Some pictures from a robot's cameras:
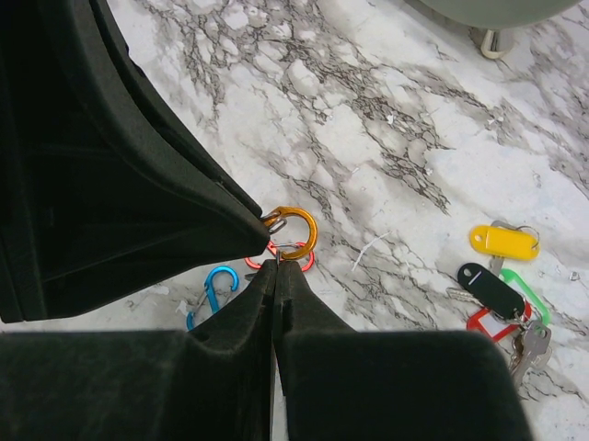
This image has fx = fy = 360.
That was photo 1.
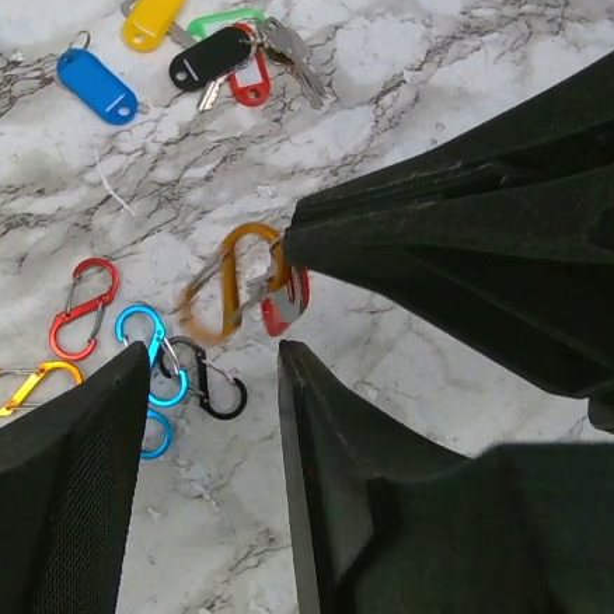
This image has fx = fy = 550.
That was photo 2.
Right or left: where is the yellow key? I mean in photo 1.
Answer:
right
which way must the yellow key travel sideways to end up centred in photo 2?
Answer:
right
